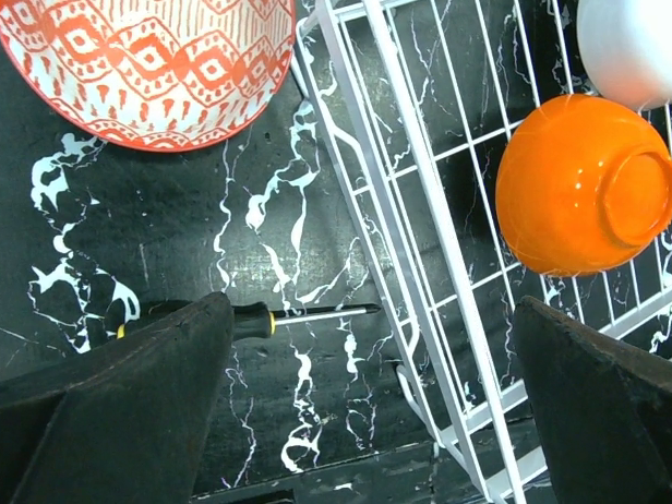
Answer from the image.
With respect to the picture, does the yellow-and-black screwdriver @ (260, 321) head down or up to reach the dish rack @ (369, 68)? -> up
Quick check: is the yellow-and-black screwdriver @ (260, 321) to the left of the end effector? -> Yes
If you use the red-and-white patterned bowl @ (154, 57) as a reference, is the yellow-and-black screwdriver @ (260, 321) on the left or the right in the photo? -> right
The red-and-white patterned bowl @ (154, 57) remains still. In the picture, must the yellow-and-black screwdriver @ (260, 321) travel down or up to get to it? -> up
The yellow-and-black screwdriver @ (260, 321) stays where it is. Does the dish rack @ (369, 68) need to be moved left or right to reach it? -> left
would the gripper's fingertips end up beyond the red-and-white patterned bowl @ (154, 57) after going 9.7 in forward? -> Yes
